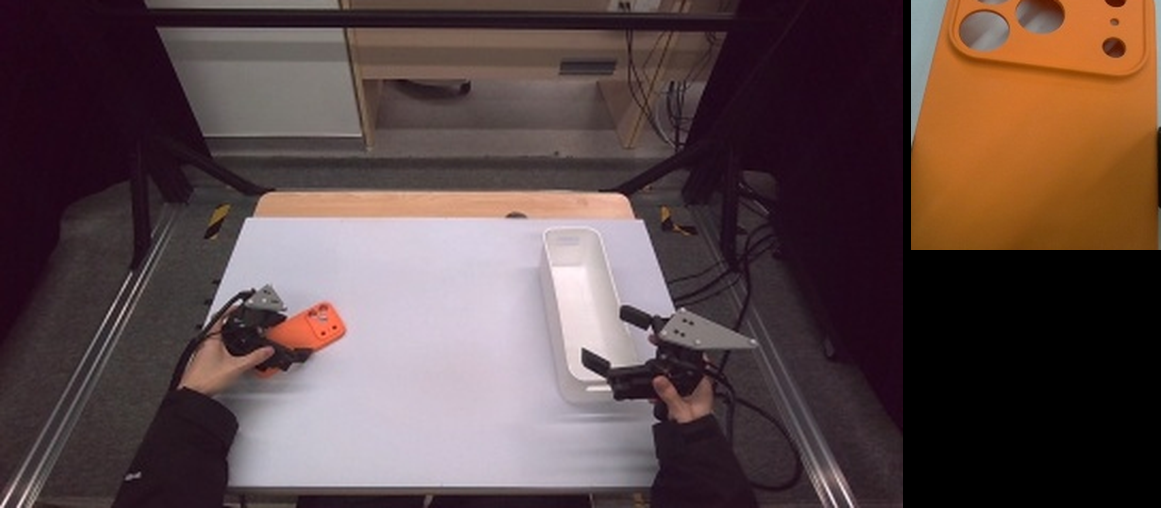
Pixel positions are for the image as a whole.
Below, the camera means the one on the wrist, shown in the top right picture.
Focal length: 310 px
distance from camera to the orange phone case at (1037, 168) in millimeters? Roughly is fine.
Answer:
Roughly 84 mm.
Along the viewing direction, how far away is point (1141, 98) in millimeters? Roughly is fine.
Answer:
Roughly 94 mm.
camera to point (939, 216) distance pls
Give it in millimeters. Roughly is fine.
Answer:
Roughly 78 mm.
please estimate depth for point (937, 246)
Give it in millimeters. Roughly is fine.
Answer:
Roughly 76 mm.
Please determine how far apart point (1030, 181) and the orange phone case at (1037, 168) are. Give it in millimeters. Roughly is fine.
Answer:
Roughly 4 mm.
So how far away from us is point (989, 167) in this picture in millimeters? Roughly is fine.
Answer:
Roughly 82 mm.
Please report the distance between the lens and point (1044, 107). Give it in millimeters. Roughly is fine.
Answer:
Roughly 89 mm.
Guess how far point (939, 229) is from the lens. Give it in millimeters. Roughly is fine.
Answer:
Roughly 77 mm.
